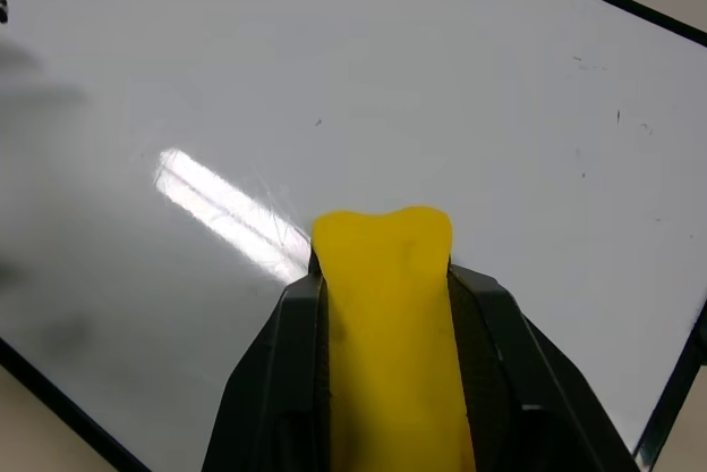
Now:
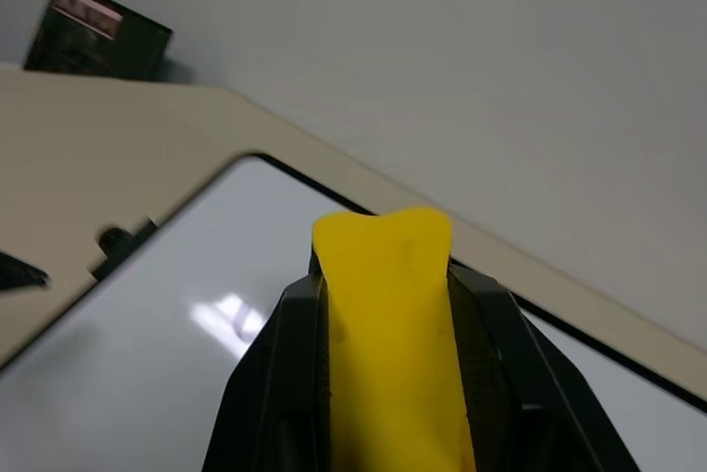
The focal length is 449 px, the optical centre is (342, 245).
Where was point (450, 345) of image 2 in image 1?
on the gripper
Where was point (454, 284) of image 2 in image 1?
on the gripper
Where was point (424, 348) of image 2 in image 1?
moved
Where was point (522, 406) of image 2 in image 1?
on the gripper
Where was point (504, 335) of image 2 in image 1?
on the gripper
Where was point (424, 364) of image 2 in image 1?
moved
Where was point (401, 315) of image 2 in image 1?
moved
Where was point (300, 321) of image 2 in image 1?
on the gripper
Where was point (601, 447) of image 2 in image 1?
on the gripper
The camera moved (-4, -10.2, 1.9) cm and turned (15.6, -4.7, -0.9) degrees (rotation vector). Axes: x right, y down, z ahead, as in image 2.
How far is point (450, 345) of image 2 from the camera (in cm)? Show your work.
Match in image 1: it moves with the camera, so can't triangulate
Depth ≈ 9.0 cm
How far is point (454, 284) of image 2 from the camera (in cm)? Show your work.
Match in image 1: it moves with the camera, so can't triangulate
Depth ≈ 9.4 cm
